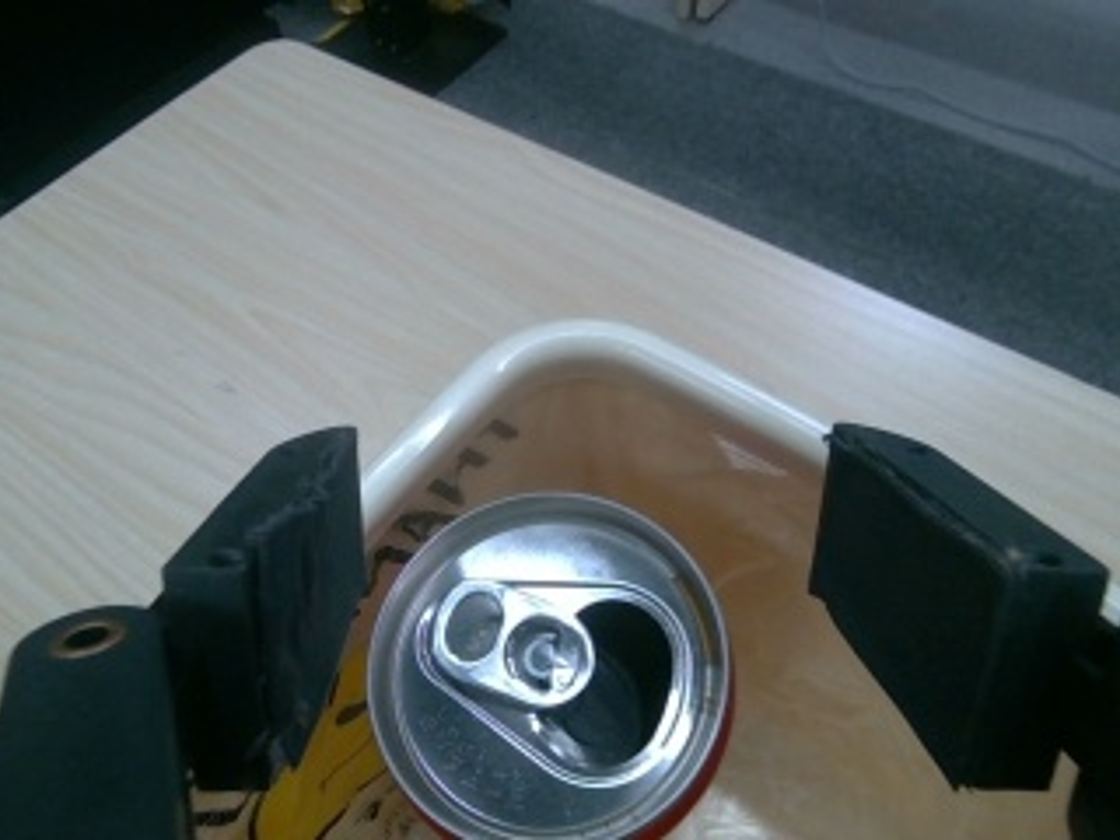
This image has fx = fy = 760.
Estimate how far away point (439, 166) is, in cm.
40.3
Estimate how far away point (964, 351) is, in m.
0.32
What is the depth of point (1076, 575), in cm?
6.4
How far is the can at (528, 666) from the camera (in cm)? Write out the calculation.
True span ≈ 4.4 cm
Endpoints: (369, 666), (729, 666)
Apparent span = 729 − 369 = 360 px
Distance from the camera = focal length × true span ÷ apparent span = 760 × 4.4 ÷ 360 = 9.3 cm
